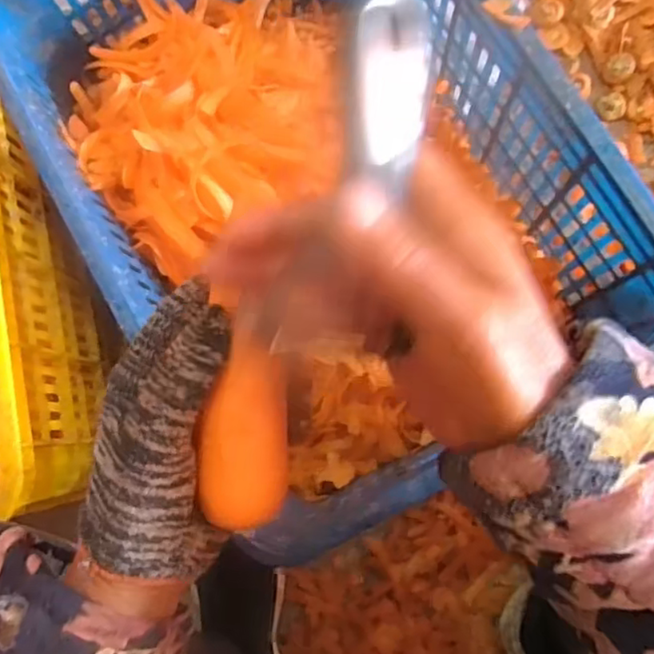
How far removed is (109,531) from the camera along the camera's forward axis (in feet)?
0.791

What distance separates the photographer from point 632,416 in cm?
20.2

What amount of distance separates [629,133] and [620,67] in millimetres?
71

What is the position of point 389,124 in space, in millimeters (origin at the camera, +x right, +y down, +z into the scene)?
(20, -67, 212)

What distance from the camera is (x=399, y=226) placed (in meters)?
0.202

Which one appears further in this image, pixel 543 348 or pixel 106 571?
pixel 106 571

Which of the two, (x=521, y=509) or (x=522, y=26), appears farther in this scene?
(x=522, y=26)

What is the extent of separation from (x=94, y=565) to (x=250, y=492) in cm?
6.9

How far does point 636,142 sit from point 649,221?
0.335m

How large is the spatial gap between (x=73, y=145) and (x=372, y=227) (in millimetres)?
427

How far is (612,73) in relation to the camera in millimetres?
709

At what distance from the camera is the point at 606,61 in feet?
2.332

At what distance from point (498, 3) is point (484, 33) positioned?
0.097 feet

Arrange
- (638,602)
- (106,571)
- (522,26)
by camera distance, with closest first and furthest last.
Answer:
(638,602)
(106,571)
(522,26)

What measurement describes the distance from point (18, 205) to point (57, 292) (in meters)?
0.084

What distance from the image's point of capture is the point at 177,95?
52.8 centimetres

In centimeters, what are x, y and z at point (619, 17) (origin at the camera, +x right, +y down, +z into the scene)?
(31.1, -33.1, 70.9)

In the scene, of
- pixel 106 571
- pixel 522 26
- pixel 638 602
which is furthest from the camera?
pixel 522 26

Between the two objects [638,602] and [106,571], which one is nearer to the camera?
[638,602]

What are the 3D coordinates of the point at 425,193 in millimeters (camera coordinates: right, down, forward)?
(32, -44, 214)

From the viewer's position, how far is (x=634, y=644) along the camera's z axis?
22.1 cm

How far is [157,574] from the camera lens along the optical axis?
0.257 m

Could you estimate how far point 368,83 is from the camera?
21.1 cm
